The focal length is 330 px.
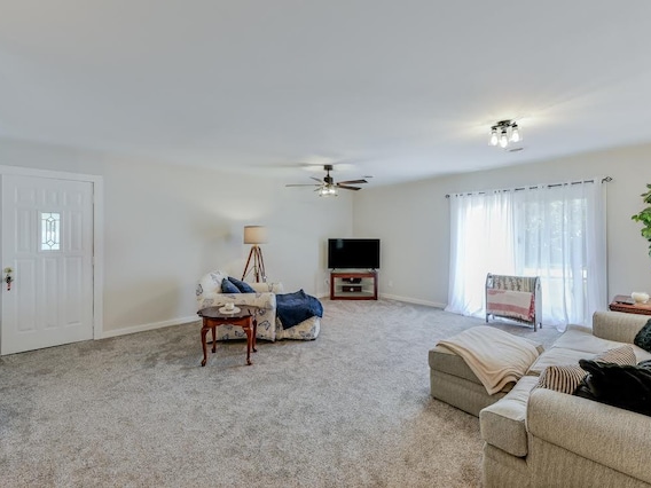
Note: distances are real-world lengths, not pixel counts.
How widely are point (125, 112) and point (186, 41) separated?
4.71ft

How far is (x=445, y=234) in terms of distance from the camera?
597 cm

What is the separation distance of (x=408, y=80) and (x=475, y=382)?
7.33 ft

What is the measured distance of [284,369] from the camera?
334 centimetres

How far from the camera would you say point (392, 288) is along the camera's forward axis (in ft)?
22.6

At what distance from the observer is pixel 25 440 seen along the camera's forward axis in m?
2.22

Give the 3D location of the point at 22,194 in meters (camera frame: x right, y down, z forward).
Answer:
(-3.43, -0.56, 3.85)

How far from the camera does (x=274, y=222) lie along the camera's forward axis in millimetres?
6206

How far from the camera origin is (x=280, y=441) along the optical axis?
7.14 feet

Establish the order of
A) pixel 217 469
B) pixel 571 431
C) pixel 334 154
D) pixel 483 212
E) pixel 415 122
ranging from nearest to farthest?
pixel 571 431, pixel 217 469, pixel 415 122, pixel 334 154, pixel 483 212

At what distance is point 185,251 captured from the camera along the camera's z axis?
16.7 ft

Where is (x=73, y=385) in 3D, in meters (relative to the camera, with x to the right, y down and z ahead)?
(-2.24, 1.26, 3.02)

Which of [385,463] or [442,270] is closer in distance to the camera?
[385,463]

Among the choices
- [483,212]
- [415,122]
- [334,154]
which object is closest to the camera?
[415,122]

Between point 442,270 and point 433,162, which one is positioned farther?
point 442,270

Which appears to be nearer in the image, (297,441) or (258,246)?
(297,441)

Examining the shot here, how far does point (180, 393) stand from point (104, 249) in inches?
101

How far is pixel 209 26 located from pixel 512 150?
3866 millimetres

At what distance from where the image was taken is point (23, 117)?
10.2 ft

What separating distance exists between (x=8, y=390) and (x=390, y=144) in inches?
173

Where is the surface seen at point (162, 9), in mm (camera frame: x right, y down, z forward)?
(-803, -1156, 1661)

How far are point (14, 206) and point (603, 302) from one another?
282 inches

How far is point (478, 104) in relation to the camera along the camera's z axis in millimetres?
2769
